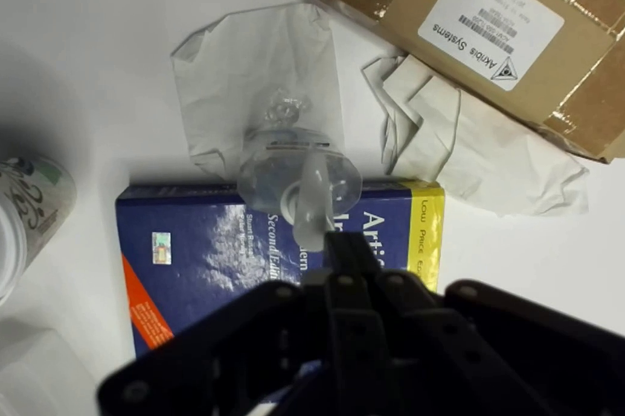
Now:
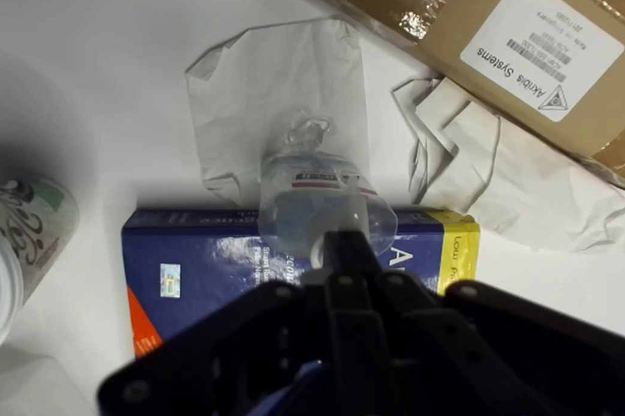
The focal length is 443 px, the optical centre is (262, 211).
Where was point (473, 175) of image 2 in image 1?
[438, 144]
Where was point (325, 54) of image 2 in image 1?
[298, 36]
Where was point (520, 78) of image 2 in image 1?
[472, 50]
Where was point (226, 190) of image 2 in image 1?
[212, 165]
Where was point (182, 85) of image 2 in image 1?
[168, 67]
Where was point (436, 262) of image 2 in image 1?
[406, 225]
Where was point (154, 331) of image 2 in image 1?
[148, 297]
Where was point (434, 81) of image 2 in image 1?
[399, 58]
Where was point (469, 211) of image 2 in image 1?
[436, 179]
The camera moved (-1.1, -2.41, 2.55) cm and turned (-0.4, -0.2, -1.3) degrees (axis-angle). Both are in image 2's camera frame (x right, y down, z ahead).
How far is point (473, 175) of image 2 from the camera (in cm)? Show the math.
In image 1: (438, 144)
Lens distortion: small
Without the rotation = (438, 144) rotated by (0.4, 0.2, 1.3) degrees = (441, 145)
Disparity in x = 441 − 473 = -32 px
Pixels from centre = 441 − 262 = 179 px
Depth = (focal length × move right − pixels from centre × move ahead) / disparity = (443 × (-1.1) − 179 × 2.55) / (-32) = (-487.3 − 456.45) / (-32) = -943.75 / (-32) = 29.5 cm
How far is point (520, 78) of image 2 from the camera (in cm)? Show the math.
In image 1: (472, 50)
Lens distortion: small
Without the rotation = (472, 50) rotated by (0.4, 0.2, 1.3) degrees = (478, 51)
Disparity in x = 478 − 520 = -42 px
Pixels from centre = 478 − 262 = 216 px
Depth = (focal length × move right − pixels from centre × move ahead) / disparity = (443 × (-1.1) − 216 × 2.55) / (-42) = (-487.3 − 550.8) / (-42) = -1038.1 / (-42) = 24.7 cm
